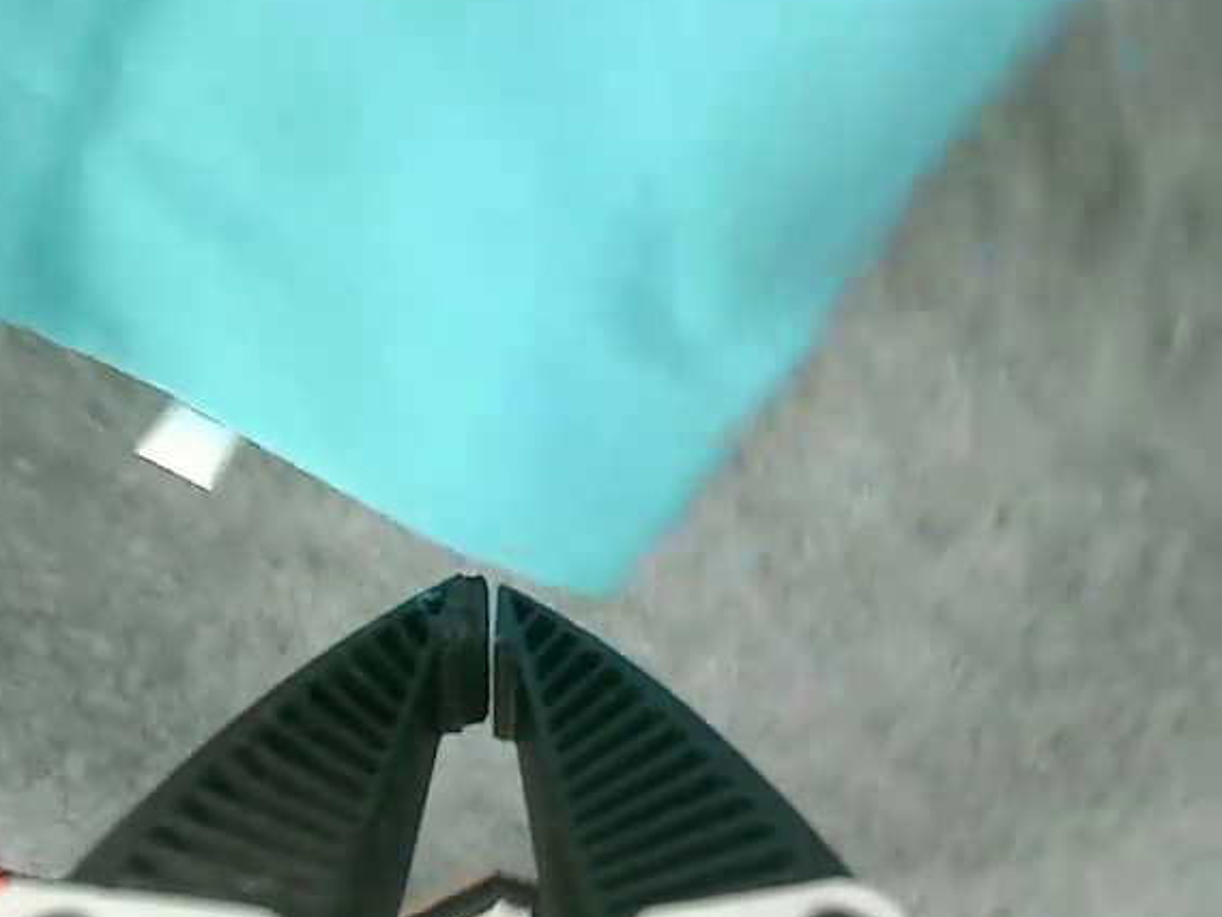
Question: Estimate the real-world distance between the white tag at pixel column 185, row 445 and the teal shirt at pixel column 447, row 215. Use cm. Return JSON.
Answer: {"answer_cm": 7.8}

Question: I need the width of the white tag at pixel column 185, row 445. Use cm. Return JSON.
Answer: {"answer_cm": 1.8}

